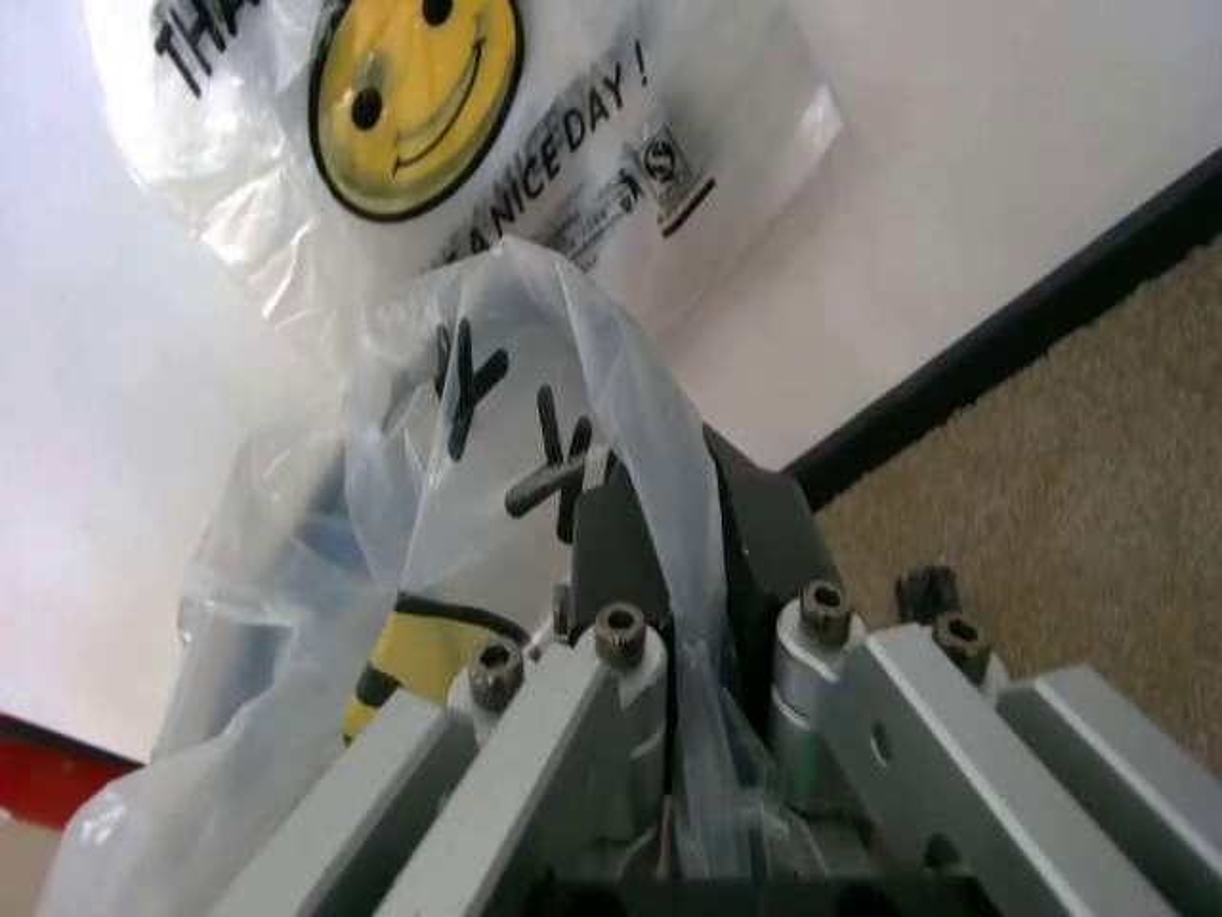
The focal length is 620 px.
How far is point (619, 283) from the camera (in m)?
0.390
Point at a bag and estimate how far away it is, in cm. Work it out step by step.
Position in the image: (346, 144)
Endpoints: (146, 185), (799, 185)
Size in the image = 799 − 146 = 653 px
Real size ≈ 37.5 cm
Depth = focal length × real size ÷ size in the image = 620 × 37.5 ÷ 653 = 35.6 cm
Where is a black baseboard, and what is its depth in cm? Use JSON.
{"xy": [1180, 218], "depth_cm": 40.8}
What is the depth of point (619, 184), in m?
0.358
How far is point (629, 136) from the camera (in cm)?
34.2
